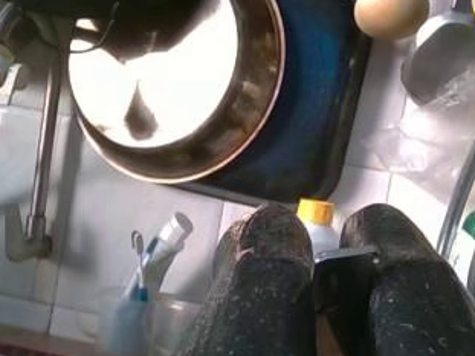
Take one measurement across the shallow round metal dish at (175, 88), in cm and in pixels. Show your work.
Physical size ≈ 25.1 cm
Edges: (88, 138), (281, 28)
Size in the image = √((281 − 88)² + (138 − 28)²) = 222 px
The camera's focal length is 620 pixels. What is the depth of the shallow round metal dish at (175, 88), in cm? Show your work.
Depth = focal length × physical size / size in the image = 620 × 25.1 / 222 = 70.1 cm
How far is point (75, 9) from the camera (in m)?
0.611
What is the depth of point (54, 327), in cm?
76.3
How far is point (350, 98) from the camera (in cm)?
69.4
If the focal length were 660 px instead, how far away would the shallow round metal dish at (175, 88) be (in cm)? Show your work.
Depth = focal length × physical size / size in the image = 660 × 25.1 / 222 = 74.6 cm
